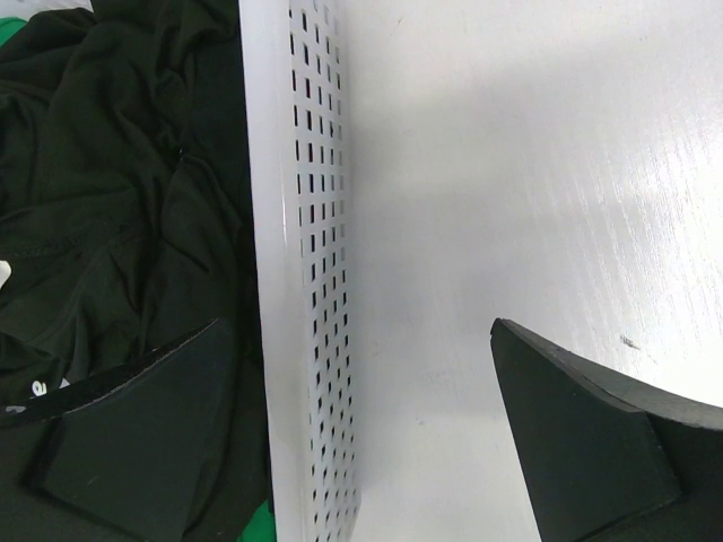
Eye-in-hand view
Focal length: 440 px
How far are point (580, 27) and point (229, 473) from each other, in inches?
About 9.2 in
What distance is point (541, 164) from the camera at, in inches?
About 7.0 in
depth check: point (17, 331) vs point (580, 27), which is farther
Point (17, 331)
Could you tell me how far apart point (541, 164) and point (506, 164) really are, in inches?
About 0.5 in
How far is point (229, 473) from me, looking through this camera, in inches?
About 7.9 in
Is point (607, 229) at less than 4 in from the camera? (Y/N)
N
